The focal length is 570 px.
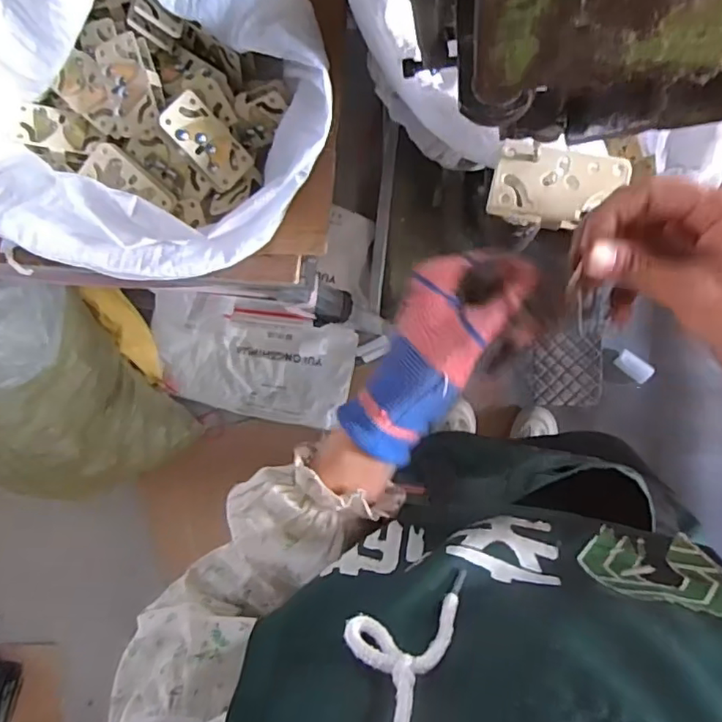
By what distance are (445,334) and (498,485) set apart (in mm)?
225

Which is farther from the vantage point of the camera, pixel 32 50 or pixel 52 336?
pixel 52 336

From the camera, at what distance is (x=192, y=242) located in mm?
531

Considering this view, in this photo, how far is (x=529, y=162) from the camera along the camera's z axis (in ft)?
1.13

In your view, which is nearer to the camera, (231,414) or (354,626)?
(354,626)

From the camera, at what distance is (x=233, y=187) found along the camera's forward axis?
520 millimetres

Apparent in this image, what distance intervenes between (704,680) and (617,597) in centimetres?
5.8

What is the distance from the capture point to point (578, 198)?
34.2cm

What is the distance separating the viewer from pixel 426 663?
0.22 m

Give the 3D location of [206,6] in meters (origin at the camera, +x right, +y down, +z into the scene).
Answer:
(-0.130, -0.297, 0.484)

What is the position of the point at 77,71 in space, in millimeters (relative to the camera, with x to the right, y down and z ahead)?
(-249, -255, 509)

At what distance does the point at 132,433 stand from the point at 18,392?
0.27 meters

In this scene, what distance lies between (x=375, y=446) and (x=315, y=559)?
0.255 ft

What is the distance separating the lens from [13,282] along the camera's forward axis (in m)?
0.97

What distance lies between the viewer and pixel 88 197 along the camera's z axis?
460 mm

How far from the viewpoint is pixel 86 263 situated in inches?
19.51

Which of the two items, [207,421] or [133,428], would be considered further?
[207,421]

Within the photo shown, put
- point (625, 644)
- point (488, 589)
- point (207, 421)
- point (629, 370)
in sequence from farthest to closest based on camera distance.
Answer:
1. point (207, 421)
2. point (629, 370)
3. point (488, 589)
4. point (625, 644)

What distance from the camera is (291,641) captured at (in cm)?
25.8

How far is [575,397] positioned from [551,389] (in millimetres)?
51

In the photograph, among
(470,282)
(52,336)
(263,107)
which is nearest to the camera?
(470,282)

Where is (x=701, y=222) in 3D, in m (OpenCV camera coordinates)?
(0.165, -0.067, 0.276)

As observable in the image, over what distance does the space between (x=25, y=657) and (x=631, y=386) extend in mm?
1839
